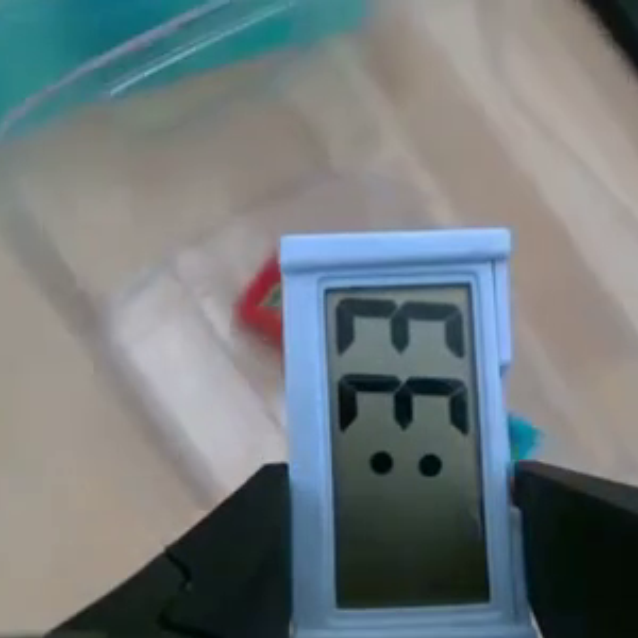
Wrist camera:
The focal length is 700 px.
1. What's the grasp width for the small digital display, in cm?
2.2 centimetres
2. how long is the small digital display actually, not in the image
(Unit: cm)
4.6 centimetres
3. Give me the depth of the small digital display. (Unit: cm)
10.4 centimetres
